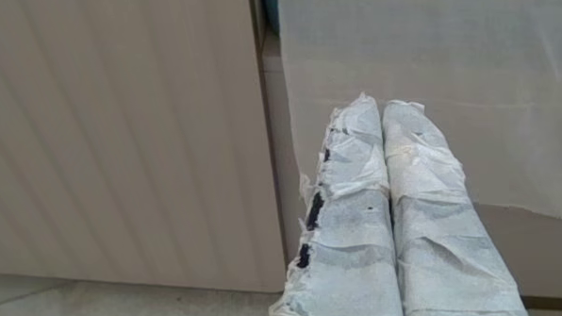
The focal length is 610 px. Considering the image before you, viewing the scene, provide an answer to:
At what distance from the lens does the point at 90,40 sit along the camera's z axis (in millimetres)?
466

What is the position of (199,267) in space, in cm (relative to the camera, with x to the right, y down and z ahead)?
(-9.3, 12.8, 72.6)

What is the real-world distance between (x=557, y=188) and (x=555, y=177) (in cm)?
1.4

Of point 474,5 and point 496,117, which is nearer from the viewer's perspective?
point 474,5

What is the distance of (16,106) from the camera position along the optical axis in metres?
0.538

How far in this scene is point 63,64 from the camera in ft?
1.612

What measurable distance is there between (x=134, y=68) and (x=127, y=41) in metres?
0.026

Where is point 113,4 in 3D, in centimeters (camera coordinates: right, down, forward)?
(-11.4, -10.6, 43.7)

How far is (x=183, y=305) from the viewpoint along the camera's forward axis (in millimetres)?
805

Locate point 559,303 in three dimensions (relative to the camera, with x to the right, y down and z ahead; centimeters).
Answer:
(35.0, 18.2, 74.4)

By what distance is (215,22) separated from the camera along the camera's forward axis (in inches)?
17.22

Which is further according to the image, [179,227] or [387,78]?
[179,227]

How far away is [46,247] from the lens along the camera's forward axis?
0.728 metres

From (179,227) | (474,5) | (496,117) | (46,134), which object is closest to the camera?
(474,5)

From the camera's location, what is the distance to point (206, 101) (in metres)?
0.504

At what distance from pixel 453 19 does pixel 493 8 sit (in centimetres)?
3.0

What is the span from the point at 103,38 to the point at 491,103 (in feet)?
0.975

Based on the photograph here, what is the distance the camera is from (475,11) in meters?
0.438

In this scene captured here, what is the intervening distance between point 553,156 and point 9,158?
0.490 meters

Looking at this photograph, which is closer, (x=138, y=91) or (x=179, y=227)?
(x=138, y=91)

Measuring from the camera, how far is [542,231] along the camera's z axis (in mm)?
617

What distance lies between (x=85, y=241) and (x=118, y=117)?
0.766ft

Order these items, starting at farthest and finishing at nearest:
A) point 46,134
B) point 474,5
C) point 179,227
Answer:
point 179,227 → point 46,134 → point 474,5
